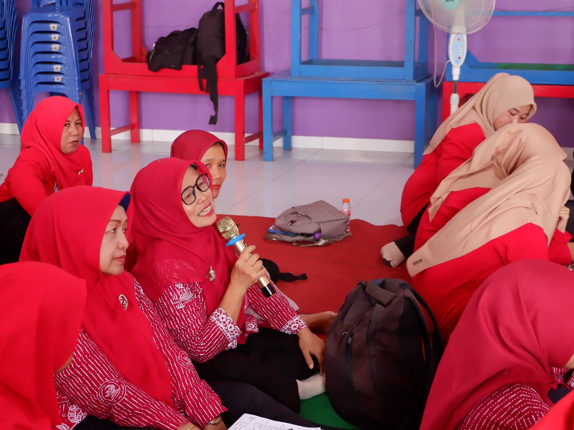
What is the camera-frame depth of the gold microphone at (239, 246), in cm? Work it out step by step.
Opposite edges: (220, 219), (275, 292)
True size parallel to the image plane ≈ 26.1 cm
Size in pixels = √((275 − 220)² + (292 − 219)²) = 91 px
Focal length ≈ 1120 px
Distance from the camera = focal length × true size ÷ size in pixels = 1120 × 26.1 ÷ 91 = 321.2 cm
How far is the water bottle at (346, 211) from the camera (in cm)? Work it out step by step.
Opposite edges: (346, 198), (346, 232)
True size parallel to the image plane ≈ 15.8 cm
Size in pixels = 232 − 198 = 34 px
Distance from the camera = focal length × true size ÷ size in pixels = 1120 × 15.8 ÷ 34 = 520.5 cm
